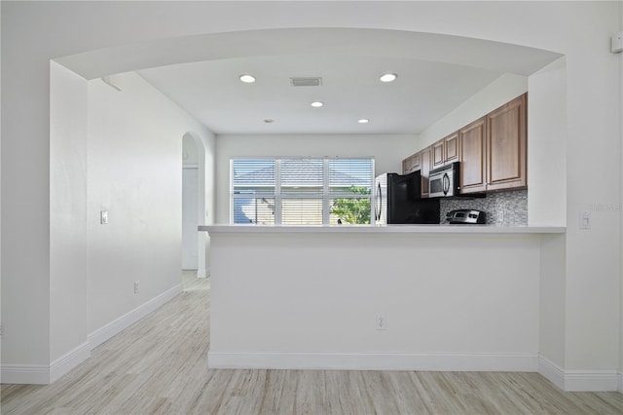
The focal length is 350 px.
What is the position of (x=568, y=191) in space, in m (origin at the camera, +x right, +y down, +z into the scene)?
(1.59, -0.10, 2.19)

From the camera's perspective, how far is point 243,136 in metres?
6.46

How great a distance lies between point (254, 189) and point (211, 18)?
448 centimetres

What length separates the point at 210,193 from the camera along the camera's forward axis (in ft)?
20.2

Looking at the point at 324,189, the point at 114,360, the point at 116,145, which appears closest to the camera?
the point at 114,360

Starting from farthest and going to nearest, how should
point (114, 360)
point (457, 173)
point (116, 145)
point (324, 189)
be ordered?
point (324, 189)
point (457, 173)
point (116, 145)
point (114, 360)

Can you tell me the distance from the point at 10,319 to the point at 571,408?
343cm

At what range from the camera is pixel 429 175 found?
15.4 ft

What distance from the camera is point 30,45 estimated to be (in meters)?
2.29

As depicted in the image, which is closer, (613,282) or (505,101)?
(613,282)

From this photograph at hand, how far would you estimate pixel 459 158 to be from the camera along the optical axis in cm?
385

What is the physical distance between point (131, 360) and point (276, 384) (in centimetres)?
118

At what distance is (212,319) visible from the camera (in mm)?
2459

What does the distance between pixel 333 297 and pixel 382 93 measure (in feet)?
8.62

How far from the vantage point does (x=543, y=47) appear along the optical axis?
217cm

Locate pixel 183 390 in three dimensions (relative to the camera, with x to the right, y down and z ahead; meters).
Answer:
(-0.79, 1.13, 2.18)

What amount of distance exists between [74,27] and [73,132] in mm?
672

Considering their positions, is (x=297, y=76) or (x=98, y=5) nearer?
(x=98, y=5)

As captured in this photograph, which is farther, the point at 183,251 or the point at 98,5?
the point at 183,251

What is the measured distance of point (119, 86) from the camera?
326cm

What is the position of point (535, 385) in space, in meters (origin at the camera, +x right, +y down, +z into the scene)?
(1.42, 1.13, 2.24)

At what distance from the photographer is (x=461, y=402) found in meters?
2.04

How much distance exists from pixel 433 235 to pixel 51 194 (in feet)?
8.28
